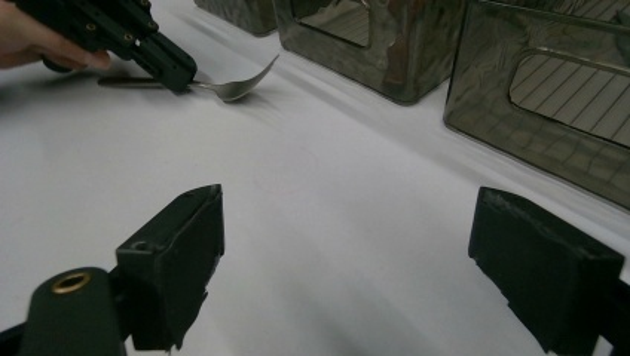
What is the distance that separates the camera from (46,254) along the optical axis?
174mm

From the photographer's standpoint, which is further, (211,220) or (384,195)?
(384,195)

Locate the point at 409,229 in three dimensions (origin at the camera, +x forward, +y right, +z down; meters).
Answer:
(0.156, 0.046, 0.025)

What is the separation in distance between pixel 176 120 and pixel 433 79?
0.187m

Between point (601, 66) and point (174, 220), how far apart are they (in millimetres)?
162

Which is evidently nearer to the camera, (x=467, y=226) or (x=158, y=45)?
(x=467, y=226)

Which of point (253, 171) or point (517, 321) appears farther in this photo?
point (253, 171)

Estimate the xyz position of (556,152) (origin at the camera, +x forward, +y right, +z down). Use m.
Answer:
(0.159, 0.120, -0.013)

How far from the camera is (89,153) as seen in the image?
0.228 m

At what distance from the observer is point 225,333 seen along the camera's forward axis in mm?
134

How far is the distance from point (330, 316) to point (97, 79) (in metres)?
0.310

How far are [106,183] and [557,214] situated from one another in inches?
10.01

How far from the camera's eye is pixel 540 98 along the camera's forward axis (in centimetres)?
20.6

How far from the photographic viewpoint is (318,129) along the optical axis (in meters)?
0.214

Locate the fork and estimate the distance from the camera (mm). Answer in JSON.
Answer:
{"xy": [238, 85], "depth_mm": 251}

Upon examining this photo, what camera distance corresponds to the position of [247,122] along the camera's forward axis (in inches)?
9.01

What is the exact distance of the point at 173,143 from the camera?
224 mm

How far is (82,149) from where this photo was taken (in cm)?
23.2
